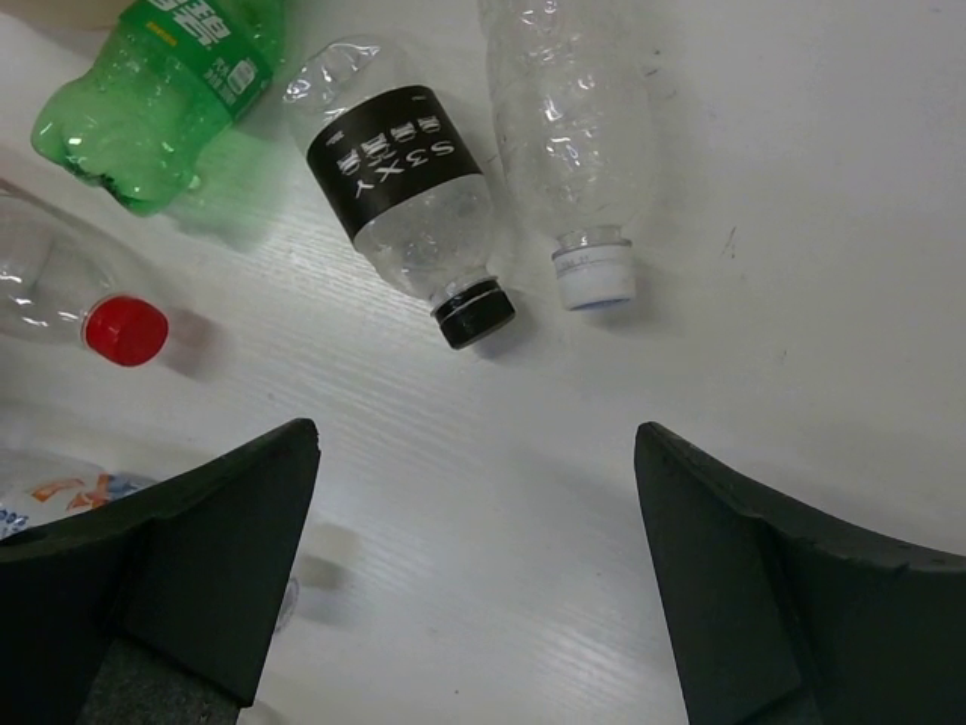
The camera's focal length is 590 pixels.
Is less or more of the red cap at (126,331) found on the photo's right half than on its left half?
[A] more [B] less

[B] less

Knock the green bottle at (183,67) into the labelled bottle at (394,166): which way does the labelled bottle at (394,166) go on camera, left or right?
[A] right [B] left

[A] right

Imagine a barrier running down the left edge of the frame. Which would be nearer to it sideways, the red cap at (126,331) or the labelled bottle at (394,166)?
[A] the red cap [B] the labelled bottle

[A] the red cap

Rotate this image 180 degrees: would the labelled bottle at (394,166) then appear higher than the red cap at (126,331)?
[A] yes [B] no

[B] no

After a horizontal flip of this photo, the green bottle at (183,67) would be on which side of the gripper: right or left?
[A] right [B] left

[A] right

